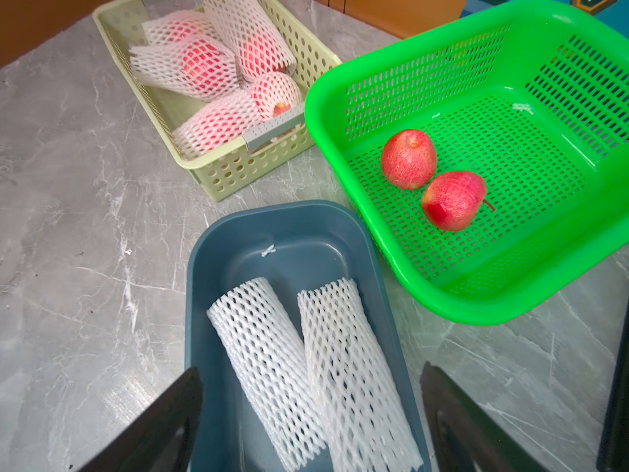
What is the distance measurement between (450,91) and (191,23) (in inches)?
14.88

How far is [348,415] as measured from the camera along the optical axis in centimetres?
19.8

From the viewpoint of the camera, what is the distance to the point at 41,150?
14.08 inches

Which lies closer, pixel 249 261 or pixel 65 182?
pixel 249 261

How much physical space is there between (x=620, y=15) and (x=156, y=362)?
0.65 metres

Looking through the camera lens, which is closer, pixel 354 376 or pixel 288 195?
pixel 354 376

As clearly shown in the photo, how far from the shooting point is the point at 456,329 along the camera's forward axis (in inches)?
10.97

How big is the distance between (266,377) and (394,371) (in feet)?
0.34

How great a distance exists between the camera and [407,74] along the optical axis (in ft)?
1.04

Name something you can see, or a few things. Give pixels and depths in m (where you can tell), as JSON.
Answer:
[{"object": "dark blue tray", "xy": [270, 206]}, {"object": "green basket", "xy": [320, 102], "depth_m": 0.266}]

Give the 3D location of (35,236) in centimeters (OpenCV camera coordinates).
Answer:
(-33.1, 0.1, 31.1)

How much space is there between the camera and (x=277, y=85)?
1.010 ft

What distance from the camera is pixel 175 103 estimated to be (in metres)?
0.39

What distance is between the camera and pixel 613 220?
229mm

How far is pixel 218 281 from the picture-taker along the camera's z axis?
0.28 meters

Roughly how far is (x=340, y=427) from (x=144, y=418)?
0.16 metres

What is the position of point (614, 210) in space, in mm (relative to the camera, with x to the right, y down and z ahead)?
(289, -23, 256)

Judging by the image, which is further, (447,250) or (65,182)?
(65,182)
